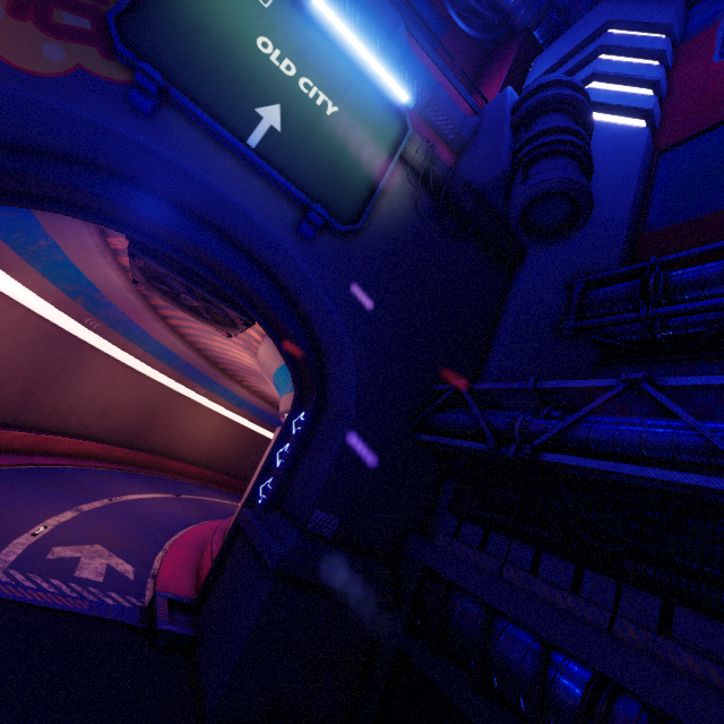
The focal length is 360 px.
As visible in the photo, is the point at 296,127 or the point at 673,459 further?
the point at 296,127

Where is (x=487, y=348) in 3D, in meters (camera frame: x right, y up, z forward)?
(5.26, 0.55, 15.23)

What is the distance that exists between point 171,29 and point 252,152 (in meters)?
3.36

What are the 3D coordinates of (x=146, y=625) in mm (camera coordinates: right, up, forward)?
(-6716, -8197, 11281)

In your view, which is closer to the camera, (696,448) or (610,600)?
(696,448)

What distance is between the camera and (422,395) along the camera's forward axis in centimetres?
1328

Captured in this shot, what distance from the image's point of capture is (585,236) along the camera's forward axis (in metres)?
16.0

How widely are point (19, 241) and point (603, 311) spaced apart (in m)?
23.3

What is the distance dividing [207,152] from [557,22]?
34636 millimetres

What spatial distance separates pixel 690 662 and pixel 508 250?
14.0 metres

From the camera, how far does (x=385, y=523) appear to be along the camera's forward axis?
12.1 metres

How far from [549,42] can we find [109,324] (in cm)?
4024

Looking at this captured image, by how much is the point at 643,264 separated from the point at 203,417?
134ft

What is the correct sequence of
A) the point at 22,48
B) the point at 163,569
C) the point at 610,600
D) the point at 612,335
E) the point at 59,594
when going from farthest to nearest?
the point at 163,569, the point at 612,335, the point at 59,594, the point at 22,48, the point at 610,600

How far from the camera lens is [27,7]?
8.28 m

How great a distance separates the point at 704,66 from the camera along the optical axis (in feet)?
59.9

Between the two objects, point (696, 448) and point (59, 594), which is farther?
point (59, 594)

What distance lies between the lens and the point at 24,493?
56.1 feet

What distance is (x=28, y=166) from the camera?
10070 mm

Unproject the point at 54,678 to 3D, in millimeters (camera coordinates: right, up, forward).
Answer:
(-6920, -7124, 8156)

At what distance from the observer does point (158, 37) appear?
29.7 feet

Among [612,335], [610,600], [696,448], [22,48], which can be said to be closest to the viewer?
[696,448]

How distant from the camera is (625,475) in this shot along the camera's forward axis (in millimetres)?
7164
